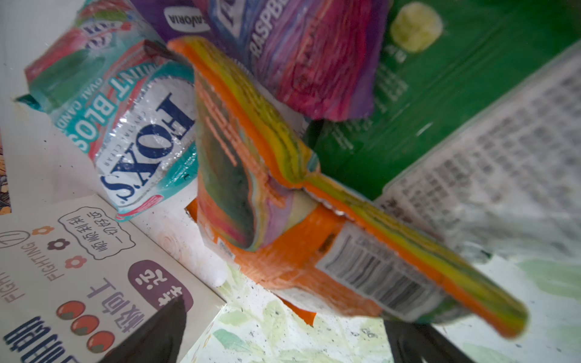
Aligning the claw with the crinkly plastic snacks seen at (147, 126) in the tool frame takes 8.0 cm to the left and 6.6 cm up.
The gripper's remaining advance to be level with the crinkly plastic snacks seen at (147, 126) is 6.4 cm.
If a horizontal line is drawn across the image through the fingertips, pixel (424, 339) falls below it.
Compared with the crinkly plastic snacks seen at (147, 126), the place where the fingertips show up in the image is lower.
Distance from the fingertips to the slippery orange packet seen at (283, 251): 4.3 cm.
